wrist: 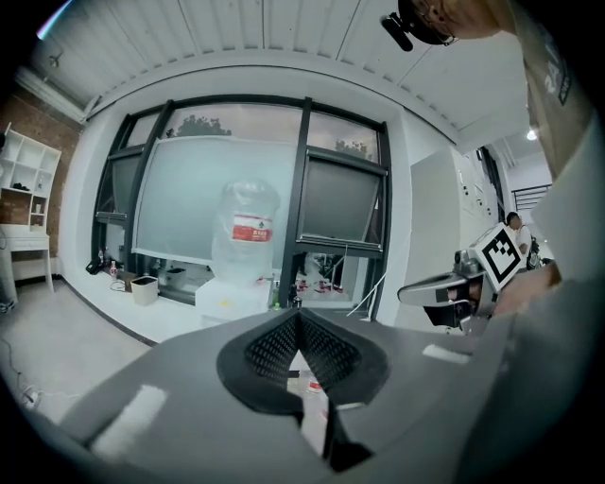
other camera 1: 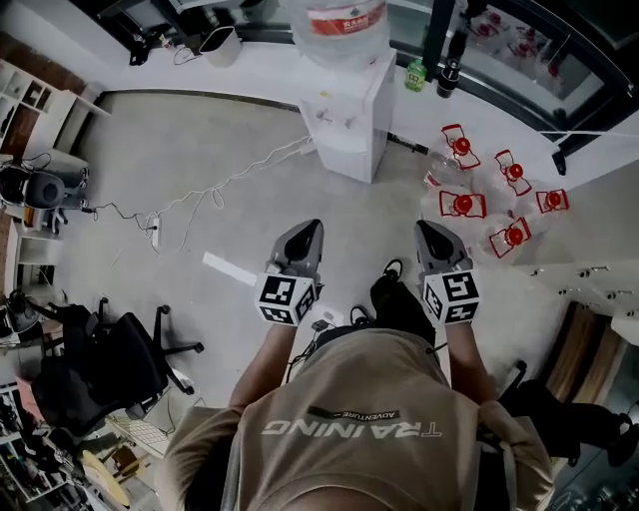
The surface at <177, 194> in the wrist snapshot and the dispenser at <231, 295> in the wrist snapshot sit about 49.3 inches from each other.
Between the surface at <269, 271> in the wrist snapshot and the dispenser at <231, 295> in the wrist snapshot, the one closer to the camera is the dispenser at <231, 295> in the wrist snapshot.
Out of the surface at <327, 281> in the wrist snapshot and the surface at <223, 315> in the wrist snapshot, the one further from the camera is the surface at <327, 281> in the wrist snapshot.
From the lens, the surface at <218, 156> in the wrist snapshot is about 44.2 inches away.
